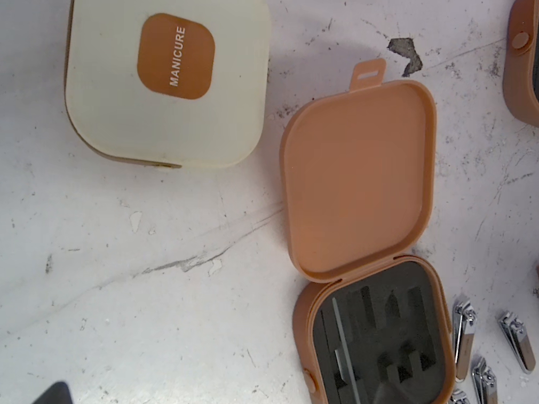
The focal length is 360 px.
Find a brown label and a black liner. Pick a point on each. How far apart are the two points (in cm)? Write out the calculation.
Brown label: at (178, 45), depth ≈ 19.5 cm
Black liner: at (388, 305), depth ≈ 24.7 cm
Offset in the image plane ≈ 19.9 cm
Depth offset = 24.7 - 19.5 = 5.2 cm
Total distance = √(offset in the image plane² + depth offset²) = √(19.9² + 5.2²) = 20.6 cm
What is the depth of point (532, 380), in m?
0.306
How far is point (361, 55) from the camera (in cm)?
26.0
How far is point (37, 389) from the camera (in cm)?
19.7
